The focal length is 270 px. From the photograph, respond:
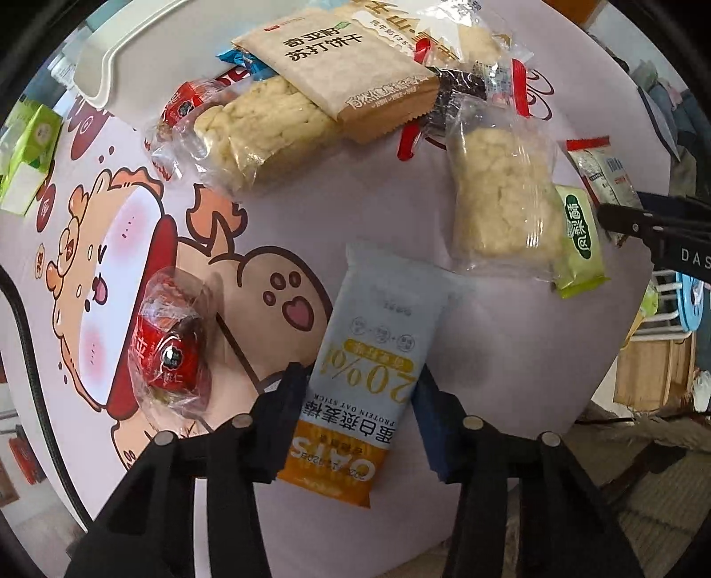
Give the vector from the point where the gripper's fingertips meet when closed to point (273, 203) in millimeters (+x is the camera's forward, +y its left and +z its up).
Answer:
(0, 41, 85)

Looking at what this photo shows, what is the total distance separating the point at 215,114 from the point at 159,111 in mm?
83

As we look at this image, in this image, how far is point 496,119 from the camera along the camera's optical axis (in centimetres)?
9.7

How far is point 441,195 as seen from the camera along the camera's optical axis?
0.130 m

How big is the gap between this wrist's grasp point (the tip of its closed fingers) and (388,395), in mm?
29

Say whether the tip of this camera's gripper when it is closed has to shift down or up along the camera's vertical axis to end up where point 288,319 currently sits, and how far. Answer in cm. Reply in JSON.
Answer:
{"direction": "up", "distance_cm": 2.6}

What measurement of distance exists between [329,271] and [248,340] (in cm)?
5.2

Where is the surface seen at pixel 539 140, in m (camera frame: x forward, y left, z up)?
(0.098, -0.095, 0.083)

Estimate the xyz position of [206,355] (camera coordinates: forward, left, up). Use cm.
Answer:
(12.6, 7.7, -2.8)

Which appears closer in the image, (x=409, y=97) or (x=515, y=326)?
(x=409, y=97)

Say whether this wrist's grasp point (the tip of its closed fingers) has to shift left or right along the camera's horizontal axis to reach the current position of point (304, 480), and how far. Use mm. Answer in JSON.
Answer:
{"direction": "left", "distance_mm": 22}

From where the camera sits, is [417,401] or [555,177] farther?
[555,177]

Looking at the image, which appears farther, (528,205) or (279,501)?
(279,501)

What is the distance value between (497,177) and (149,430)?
23.8 centimetres

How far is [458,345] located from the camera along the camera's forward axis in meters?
0.126

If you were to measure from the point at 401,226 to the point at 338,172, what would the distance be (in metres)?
0.043

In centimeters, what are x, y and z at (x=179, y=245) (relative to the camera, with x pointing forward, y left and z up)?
(13.0, 9.8, 3.2)

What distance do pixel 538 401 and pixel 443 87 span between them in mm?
178

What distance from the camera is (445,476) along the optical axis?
6.5 cm

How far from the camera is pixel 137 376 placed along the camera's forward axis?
0.100 metres

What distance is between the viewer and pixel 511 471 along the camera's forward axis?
0.061 metres

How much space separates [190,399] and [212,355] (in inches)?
1.08

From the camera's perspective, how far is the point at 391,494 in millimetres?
122

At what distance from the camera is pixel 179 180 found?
0.435ft

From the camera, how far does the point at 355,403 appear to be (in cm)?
10.6
